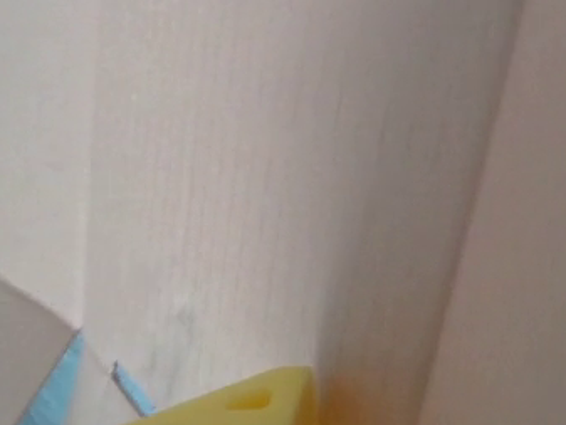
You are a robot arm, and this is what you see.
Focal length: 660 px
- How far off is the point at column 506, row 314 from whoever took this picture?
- 7.9cm
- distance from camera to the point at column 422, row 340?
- 8.8cm
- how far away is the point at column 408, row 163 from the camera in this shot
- 8.6cm
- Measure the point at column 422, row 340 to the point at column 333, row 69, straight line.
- 3.9cm
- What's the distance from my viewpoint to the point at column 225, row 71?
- 11.0cm
